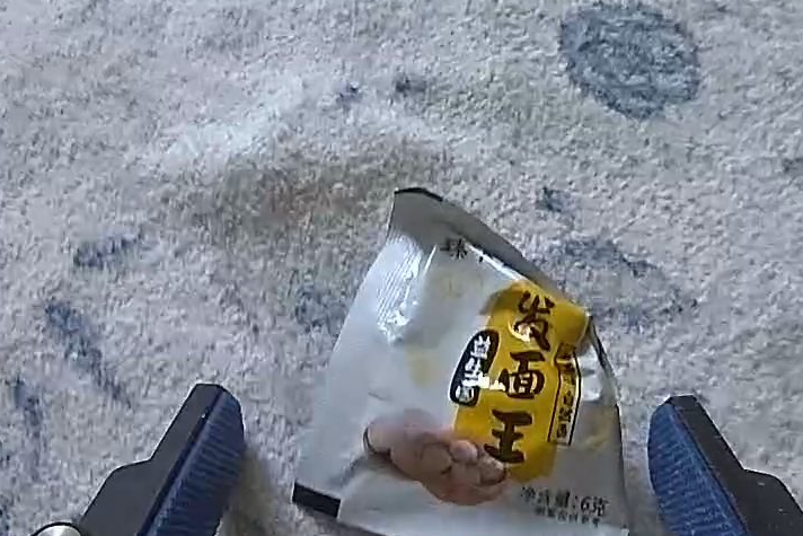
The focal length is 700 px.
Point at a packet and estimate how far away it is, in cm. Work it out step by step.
Position in the image: (468, 421)
Opposite edges: (336, 342), (619, 428)
Apparent size = sqrt((619 - 336)^2 + (428 - 342)^2) = 296 px
Real size: about 5.2 cm
Depth = focal length * real size / apparent size = 700 * 5.2 / 296 = 12.3 cm
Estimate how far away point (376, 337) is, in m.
0.12
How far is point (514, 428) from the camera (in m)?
0.11
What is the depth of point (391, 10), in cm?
17.5
